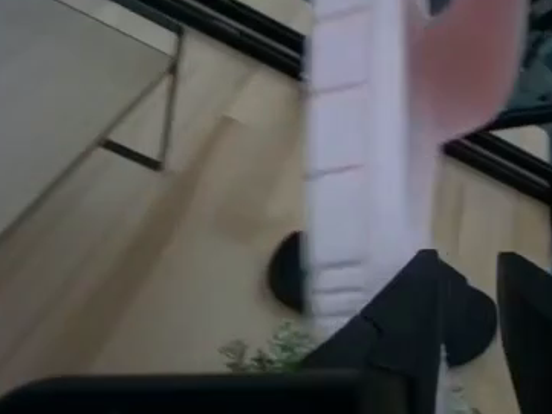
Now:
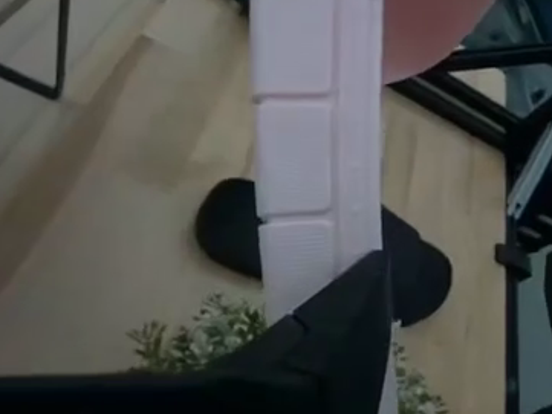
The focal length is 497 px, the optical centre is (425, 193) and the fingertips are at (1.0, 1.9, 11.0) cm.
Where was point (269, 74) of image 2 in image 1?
[323, 142]
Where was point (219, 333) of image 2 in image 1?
[289, 349]
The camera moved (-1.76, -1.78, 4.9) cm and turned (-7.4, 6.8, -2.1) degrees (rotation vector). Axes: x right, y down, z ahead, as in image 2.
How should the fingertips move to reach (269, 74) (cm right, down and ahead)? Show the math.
Match in image 1: (323, 142)
Lens distortion: small
Without the rotation = (323, 142) rotated by (7.4, -6.8, 2.1) degrees = (260, 68)
Parallax in x = 260 - 269 = -9 px, too small to triangulate
Depth: about 10.2 cm
Right of the camera = (x - centre x) * depth / focal length = (269 - 425) * 10.2 / 497 = -3.2 cm
Down from the camera = (y - centre y) * depth / focal length = (74 - 193) * 10.2 / 497 = -2.4 cm
From the fingertips = (right, down, depth) - fingertips = (-3.2, -2.4, 10.2) - (1.0, 1.9, 11.0) = (-4.2, -4.3, -0.8) cm
Is that point where the fingertips would close? no
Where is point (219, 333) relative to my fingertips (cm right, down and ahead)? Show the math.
Match in image 1: (289, 349)
Lens distortion: small
Without the rotation = (289, 349) rotated by (7.4, -6.8, 2.1) degrees = (224, 280)
Parallax in y = 280 - 333 = -53 px
Pixels from centre = 280 - 193 = 87 px
Depth = (focal length * move down - pixels from centre * move ahead) / parallax = (497 * (-1.78) - 87 * 4.9) / (-53) = (-884.66 - 426.3) / (-53) = -1310.96 / (-53) = 24.7 cm
Right of the camera: about -10.3 cm
Down from the camera: about 7.1 cm
From the fingertips = (right, down, depth) - fingertips = (-10.3, 7.1, 24.7) - (1.0, 1.9, 11.0) = (-11.3, 5.2, 13.7) cm
Is that point where the fingertips would close? no
